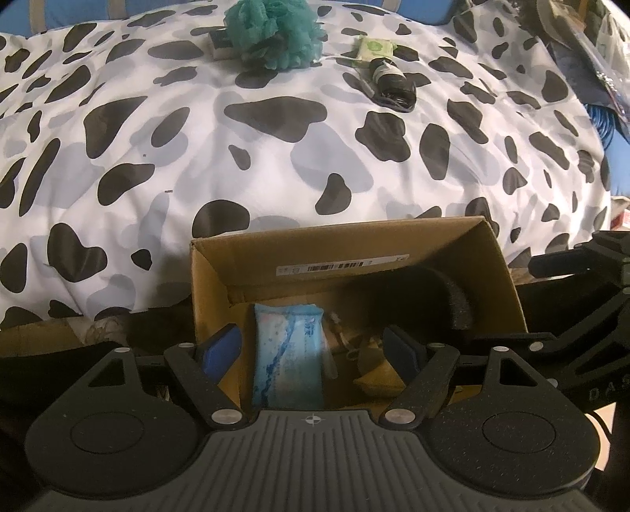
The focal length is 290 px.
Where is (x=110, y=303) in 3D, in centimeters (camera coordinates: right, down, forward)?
(-21.1, 4.2, 25.0)

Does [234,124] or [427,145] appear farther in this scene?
[427,145]

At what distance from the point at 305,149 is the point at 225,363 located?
0.690 feet

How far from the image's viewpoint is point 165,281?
25.4 centimetres

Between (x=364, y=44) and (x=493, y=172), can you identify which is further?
(x=364, y=44)

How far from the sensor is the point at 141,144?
8.95 inches

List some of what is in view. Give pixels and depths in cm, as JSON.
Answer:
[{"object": "black foam sponge", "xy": [445, 299], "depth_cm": 24.3}, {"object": "green wipes pack", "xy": [374, 47], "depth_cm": 35.2}, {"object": "open cardboard box", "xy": [212, 287], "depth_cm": 21.8}, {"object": "blue tissue pack", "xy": [287, 354], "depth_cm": 30.4}, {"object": "teal bath pouf", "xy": [275, 31], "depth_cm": 24.7}, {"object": "cow-print duvet", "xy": [275, 157], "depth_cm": 25.3}]

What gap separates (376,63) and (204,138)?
0.247m

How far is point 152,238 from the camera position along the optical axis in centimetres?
22.8

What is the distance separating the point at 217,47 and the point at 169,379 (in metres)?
0.395

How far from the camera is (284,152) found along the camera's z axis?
0.256 metres

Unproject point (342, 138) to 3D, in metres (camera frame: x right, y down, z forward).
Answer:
(0.029, -0.125, 0.274)

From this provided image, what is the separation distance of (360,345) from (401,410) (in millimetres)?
277

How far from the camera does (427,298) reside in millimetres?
259

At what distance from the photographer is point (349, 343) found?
1.092 ft

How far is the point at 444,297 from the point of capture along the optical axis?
243 millimetres

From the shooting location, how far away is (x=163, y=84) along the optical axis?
270mm

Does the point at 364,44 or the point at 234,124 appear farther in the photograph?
the point at 364,44
